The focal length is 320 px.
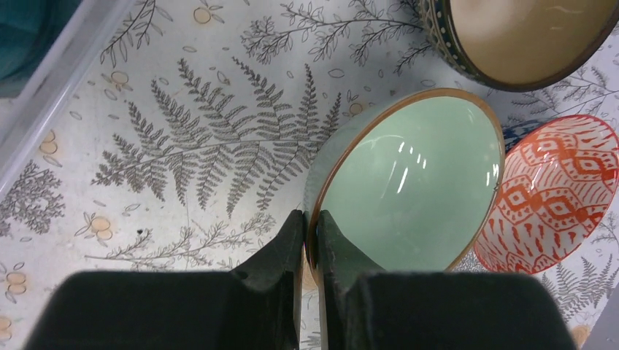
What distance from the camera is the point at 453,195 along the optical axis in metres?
0.18

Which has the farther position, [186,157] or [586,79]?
[586,79]

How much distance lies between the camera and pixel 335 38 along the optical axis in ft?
0.63

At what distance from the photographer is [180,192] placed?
0.657 ft

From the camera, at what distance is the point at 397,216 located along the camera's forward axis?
0.18m

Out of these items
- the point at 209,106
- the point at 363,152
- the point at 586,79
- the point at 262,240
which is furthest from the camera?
the point at 586,79

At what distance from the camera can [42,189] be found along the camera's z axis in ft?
0.59

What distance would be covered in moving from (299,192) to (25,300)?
0.618 ft

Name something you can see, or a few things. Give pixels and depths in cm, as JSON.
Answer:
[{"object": "green bowl", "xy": [409, 182], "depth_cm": 18.1}, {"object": "red bowl", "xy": [555, 197], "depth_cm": 24.7}]

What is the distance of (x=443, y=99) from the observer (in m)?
0.15

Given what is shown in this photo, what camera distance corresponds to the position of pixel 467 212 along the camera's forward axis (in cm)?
18.0

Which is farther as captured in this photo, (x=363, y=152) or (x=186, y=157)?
(x=186, y=157)

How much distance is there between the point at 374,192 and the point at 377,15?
0.357 feet

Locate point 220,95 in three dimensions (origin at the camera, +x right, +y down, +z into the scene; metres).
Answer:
(-0.055, -0.049, 0.186)

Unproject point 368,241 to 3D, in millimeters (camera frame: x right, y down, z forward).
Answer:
(32, 36, 178)

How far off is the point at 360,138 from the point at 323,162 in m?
0.03

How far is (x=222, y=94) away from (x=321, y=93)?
61mm

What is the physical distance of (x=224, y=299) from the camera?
0.110 ft
